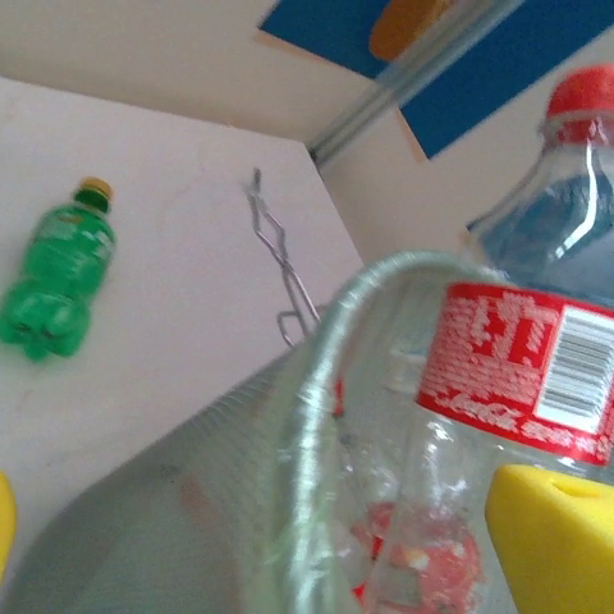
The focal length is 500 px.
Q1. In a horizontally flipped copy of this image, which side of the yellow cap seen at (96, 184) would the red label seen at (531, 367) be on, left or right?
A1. left

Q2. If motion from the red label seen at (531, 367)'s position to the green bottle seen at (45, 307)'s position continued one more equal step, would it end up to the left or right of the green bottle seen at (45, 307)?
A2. left

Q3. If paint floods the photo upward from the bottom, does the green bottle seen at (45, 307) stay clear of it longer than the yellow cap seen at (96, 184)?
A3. no

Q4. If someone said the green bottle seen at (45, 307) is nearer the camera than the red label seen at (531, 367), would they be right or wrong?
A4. wrong

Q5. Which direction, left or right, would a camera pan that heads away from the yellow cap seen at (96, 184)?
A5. right

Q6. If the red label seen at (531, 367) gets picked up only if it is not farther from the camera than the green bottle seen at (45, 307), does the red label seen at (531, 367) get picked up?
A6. yes

